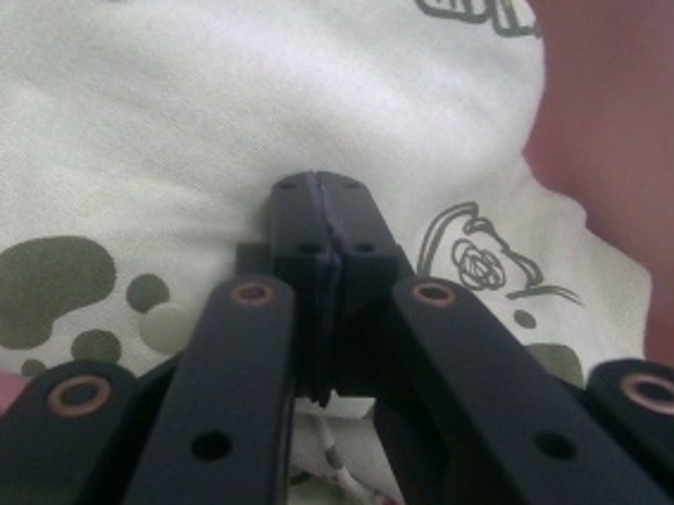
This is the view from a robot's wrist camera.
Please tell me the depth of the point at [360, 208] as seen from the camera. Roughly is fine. Roughly 10 centimetres.
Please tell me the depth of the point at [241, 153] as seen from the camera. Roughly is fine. Roughly 10 centimetres.
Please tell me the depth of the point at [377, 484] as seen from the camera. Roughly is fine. Roughly 11 centimetres.
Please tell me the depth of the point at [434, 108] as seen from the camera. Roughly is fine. Roughly 12 centimetres.
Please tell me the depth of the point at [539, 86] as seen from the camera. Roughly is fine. Roughly 13 centimetres.
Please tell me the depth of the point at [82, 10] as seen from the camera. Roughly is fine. Roughly 9 centimetres.
